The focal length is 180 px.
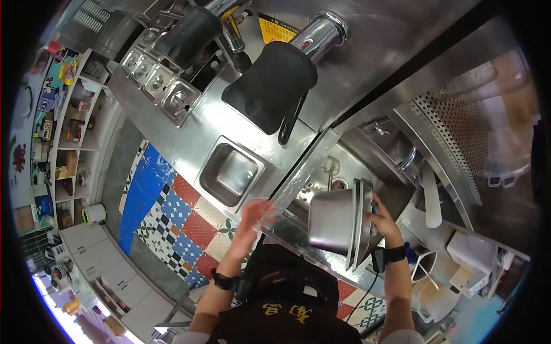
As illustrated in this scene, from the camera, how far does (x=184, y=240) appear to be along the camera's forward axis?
1.520m

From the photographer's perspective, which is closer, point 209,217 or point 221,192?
point 221,192

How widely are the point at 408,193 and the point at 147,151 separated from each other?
2246mm

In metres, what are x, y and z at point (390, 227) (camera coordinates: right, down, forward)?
(0.269, 0.148, 0.339)

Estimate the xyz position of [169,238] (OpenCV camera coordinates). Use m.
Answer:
(-1.178, 0.799, 1.539)

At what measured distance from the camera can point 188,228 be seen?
1502mm

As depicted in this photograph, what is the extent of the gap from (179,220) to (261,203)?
1.567 meters

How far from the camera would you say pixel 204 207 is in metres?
1.475

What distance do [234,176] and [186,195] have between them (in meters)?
1.171

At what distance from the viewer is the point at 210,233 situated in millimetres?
1482

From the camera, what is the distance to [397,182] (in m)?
0.726

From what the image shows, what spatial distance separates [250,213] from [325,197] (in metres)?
0.153

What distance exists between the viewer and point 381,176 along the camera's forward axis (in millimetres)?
772

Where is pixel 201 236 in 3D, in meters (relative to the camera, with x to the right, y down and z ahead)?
(-0.743, 0.685, 1.497)

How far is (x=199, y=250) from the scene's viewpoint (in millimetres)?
1509

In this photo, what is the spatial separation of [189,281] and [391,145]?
90.44 inches

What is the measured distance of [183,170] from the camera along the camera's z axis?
59.8 centimetres

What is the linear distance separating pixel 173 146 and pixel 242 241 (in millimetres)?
494

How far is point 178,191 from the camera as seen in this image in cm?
148.6
